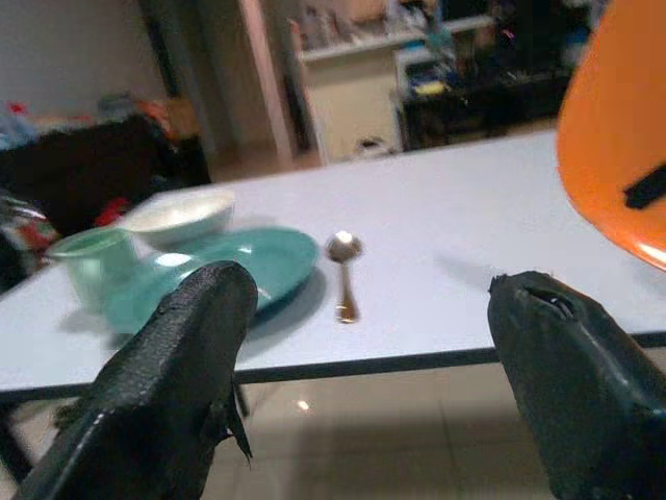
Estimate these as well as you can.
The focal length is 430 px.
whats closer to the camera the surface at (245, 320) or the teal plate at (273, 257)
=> The surface at (245, 320)
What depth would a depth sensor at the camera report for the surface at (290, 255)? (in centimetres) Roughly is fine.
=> About 49 centimetres
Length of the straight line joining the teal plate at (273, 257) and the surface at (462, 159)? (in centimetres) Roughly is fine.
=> About 50 centimetres
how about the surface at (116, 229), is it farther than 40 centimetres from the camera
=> Yes
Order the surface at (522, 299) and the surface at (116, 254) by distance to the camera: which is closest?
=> The surface at (522, 299)
